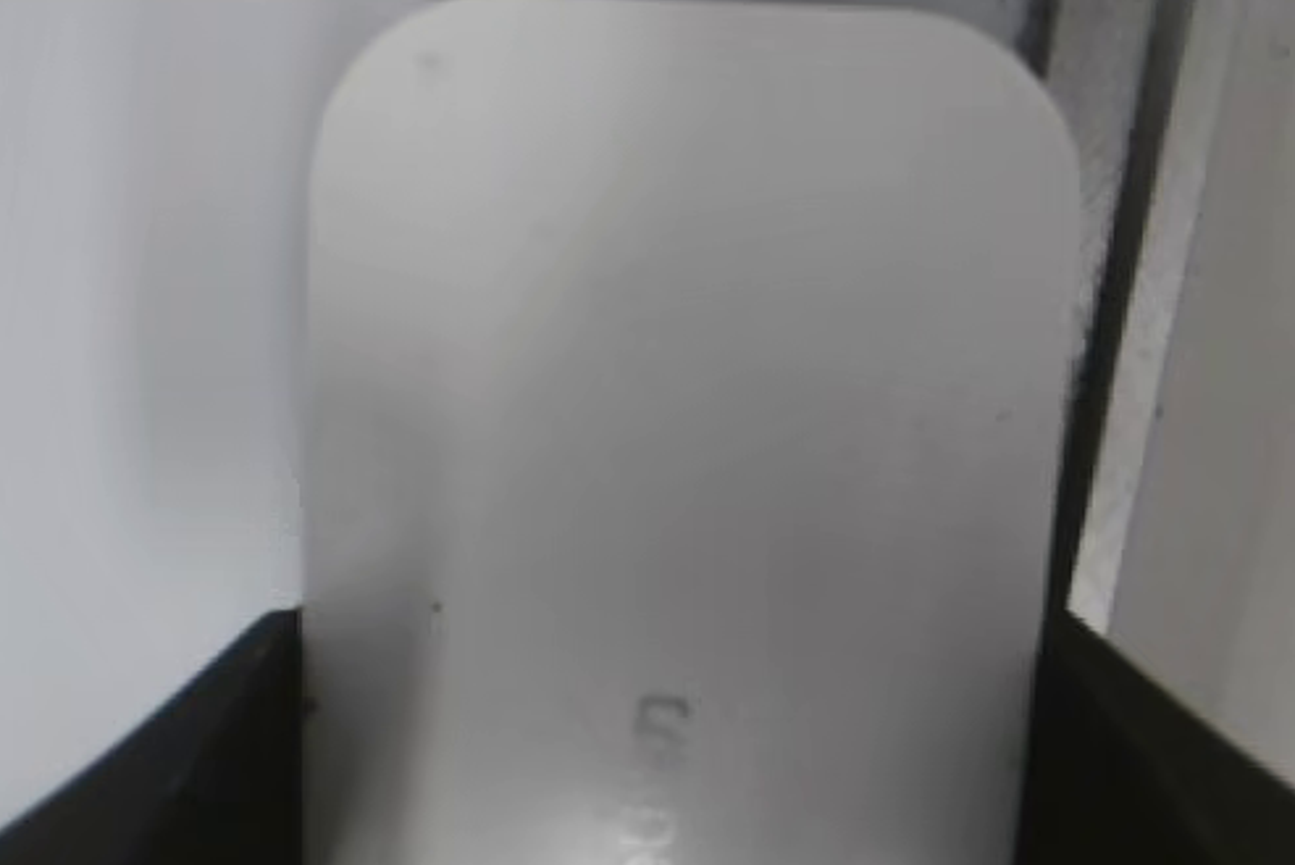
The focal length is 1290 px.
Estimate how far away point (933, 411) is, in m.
0.101
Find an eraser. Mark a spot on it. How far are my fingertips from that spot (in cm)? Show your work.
Where the fingertips would meet: at (652, 688), depth: about 12.1 cm
Eraser: at (673, 542), depth: about 10.2 cm
Ahead = object depth - fingertip depth = 10.2 - 12.1 = -1.9 cm
Right of the fingertips: about 0.2 cm
Down from the fingertips: about -1.5 cm
Straight-line distance = sqrt(ahead^2 + right^2 + down^2) = sqrt((-1.9)^2 + 0.2^2 + (-1.5)^2) = 2.4 cm
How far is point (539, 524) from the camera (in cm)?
10.3
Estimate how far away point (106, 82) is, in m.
0.147
